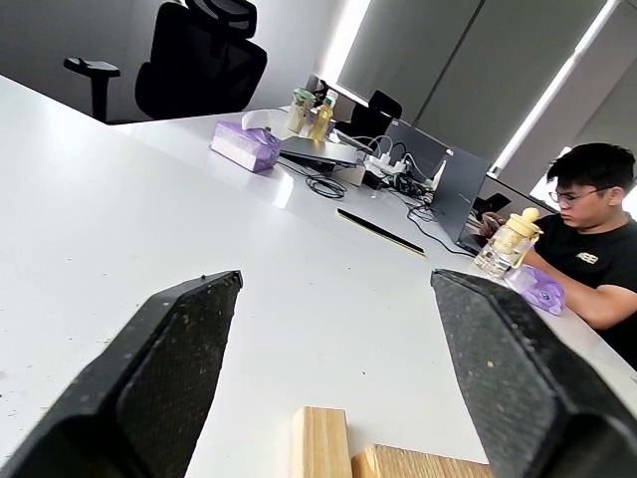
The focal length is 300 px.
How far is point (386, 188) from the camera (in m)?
1.09
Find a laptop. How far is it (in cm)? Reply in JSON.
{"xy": [463, 176], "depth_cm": 91.6}
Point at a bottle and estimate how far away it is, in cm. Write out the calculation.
Location: (505, 251)
Opposite edges: (498, 230), (525, 251)
Span in the image = √((525 − 498)² + (251 − 230)²) = 34 px
Real span ≈ 8.2 cm
Distance = focal length × real span ÷ span in the image = 300 × 8.2 ÷ 34 = 72.4 cm
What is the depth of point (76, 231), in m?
0.26
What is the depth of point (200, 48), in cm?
136.3
